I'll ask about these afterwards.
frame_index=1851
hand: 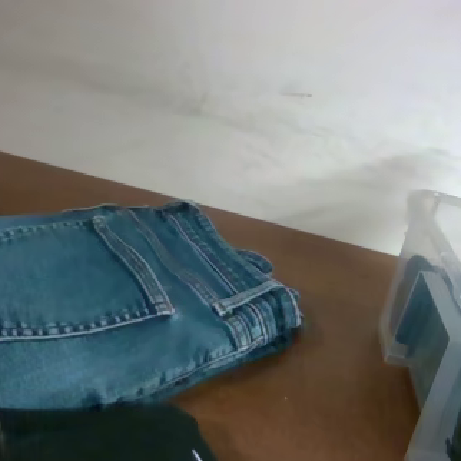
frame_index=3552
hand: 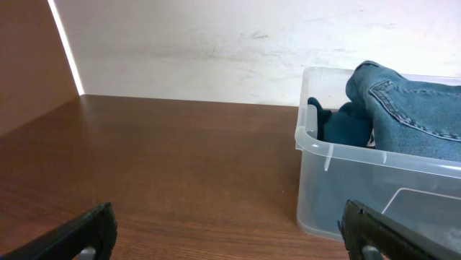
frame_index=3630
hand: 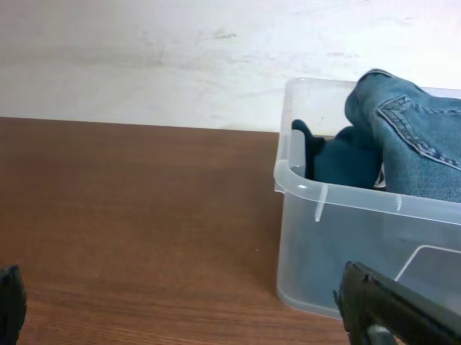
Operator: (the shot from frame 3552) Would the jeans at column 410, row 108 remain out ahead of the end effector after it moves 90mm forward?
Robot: yes
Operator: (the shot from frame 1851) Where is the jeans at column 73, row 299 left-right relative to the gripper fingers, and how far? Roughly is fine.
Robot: Estimate: 108mm to the left.
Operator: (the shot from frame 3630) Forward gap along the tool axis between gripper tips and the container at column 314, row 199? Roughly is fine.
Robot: Around 104mm forward.
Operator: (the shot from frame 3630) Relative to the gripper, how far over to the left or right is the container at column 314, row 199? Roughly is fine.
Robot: Close to 82mm to the right.
